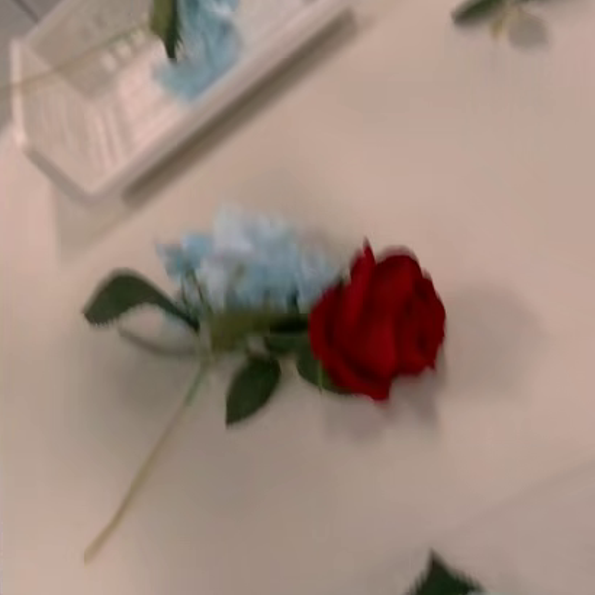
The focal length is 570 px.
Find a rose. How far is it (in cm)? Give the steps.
Position in the image: (385, 318)
Opposite edges: (334, 381), (426, 274)
Span in the image = √((426 - 334)² + (381 - 274)²) = 141 px
Physical span ≈ 7.9 cm
Depth = focal length × physical span / span in the image = 570 × 7.9 / 141 = 31.9 cm
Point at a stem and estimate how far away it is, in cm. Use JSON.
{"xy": [199, 376], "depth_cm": 45.0}
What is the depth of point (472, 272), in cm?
35.9
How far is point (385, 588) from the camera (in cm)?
30.5
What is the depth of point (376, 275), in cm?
31.2
